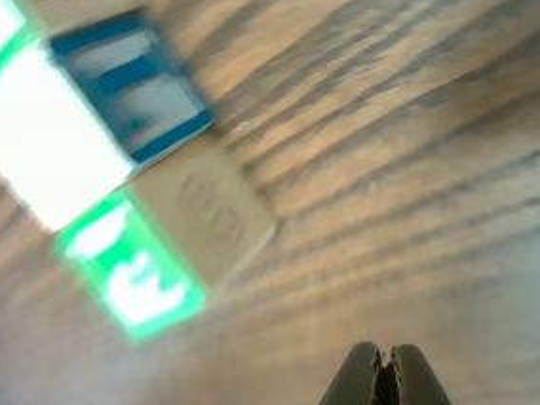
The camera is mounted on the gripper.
1. What's the camera's distance to point (189, 198)? Tell me briefly.
I'd say 14.0 cm.
2. Which is further into the scene, point (362, 379) or point (326, 251)? Tell me briefly.
Point (326, 251) is further away.
3. Work out how far point (394, 179) is from the camera's viewpoint. Tell me briefly.
It's 13.2 cm away.
